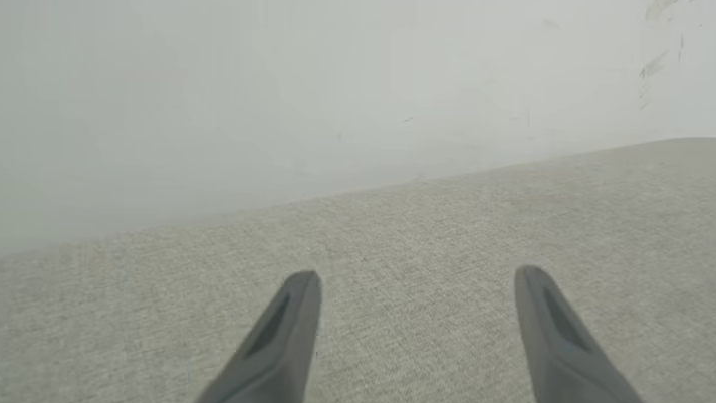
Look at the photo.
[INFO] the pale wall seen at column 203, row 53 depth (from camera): 39.4 cm
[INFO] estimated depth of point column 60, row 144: 38.1 cm
